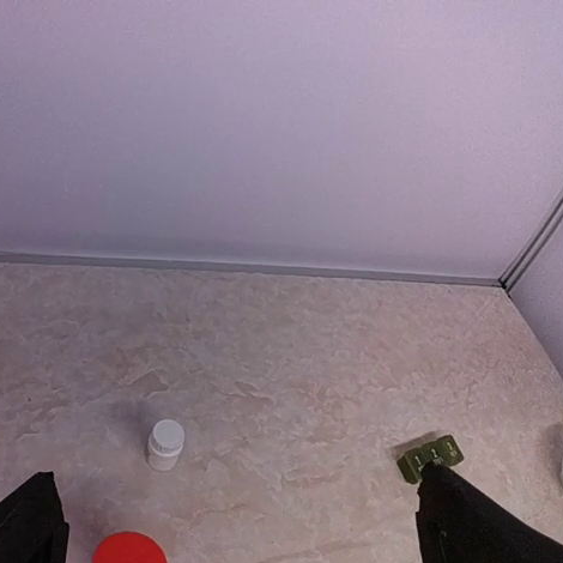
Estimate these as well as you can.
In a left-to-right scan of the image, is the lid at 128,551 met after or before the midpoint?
before
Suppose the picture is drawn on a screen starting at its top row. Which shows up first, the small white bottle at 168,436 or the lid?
the small white bottle
